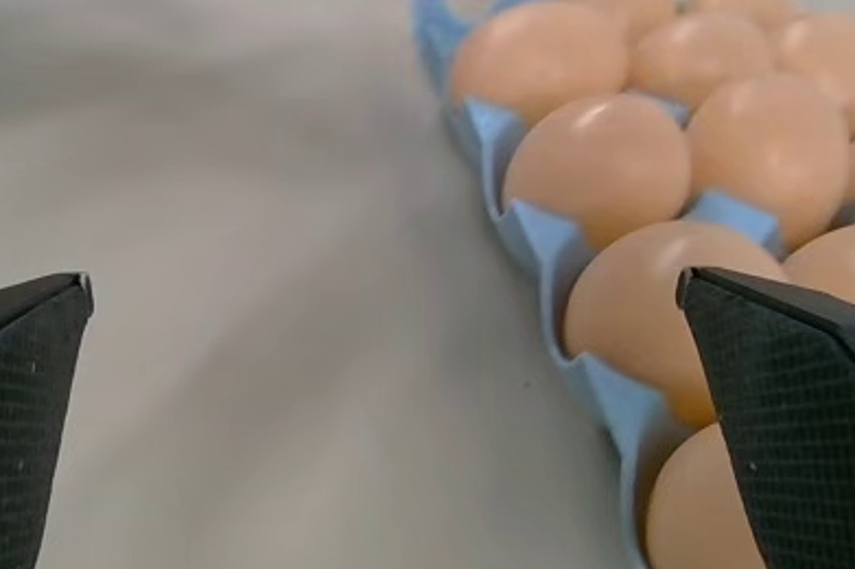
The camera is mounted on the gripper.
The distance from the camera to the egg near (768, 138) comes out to 22 cm.
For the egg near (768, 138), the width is 4 cm.
